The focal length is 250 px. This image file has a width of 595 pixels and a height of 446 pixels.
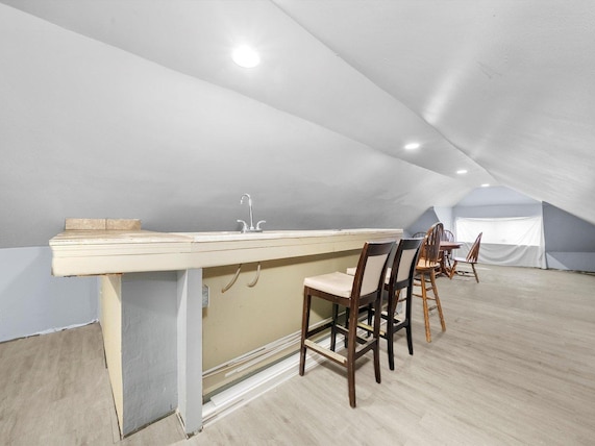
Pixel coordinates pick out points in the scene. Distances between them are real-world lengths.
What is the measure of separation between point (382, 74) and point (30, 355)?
3723mm

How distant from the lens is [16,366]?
2130 millimetres

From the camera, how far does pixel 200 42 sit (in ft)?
4.73

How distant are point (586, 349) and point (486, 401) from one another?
1644 millimetres

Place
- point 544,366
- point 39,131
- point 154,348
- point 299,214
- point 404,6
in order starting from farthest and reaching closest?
point 299,214 → point 544,366 → point 39,131 → point 154,348 → point 404,6

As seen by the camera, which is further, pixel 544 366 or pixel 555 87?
pixel 544 366

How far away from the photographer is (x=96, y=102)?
1.75m

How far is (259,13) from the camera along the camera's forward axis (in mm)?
1218

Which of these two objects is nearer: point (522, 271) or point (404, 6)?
point (404, 6)

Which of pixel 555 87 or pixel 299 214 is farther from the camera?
pixel 299 214

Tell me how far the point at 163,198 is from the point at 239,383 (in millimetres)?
2007

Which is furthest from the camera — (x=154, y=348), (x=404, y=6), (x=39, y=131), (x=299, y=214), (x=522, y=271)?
(x=522, y=271)

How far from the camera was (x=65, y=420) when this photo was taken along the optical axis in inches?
58.7

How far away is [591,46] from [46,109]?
2.70 meters

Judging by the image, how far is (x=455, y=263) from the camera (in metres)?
5.13

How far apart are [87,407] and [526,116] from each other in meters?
3.16

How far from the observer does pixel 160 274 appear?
4.50 ft

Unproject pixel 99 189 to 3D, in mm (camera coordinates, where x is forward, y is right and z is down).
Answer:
(2287, -1802, -307)

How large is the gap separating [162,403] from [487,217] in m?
8.87

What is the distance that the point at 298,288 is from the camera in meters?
2.18

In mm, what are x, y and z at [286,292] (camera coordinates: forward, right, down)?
(2100, -96, 583)

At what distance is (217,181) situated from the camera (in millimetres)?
2881

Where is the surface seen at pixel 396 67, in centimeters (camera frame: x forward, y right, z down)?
(135, 54, -84)
